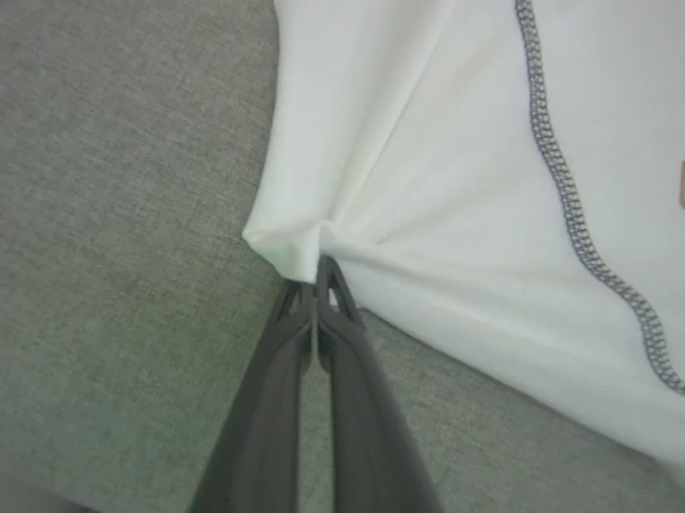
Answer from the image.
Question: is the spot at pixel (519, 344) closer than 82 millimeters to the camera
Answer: nope

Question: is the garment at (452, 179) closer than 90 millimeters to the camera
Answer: nope

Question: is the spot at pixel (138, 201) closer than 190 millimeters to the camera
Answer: yep

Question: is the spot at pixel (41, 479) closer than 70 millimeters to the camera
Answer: nope

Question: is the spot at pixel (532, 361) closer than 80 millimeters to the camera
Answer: nope

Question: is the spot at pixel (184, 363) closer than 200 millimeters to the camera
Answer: yep

